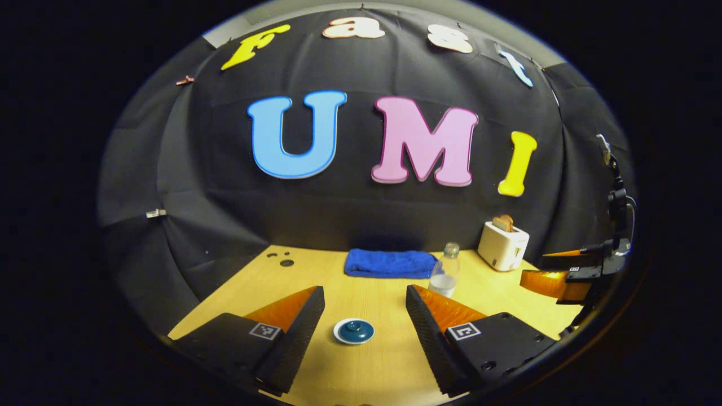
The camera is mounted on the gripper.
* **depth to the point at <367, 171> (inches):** 22.3
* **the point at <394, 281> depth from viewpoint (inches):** 21.4
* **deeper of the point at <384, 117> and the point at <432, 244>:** point at <432, 244>
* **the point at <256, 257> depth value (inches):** 25.0
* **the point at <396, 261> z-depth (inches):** 25.5
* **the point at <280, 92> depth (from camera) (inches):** 17.3
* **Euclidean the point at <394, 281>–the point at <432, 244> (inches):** 10.1
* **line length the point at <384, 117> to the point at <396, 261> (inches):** 22.3
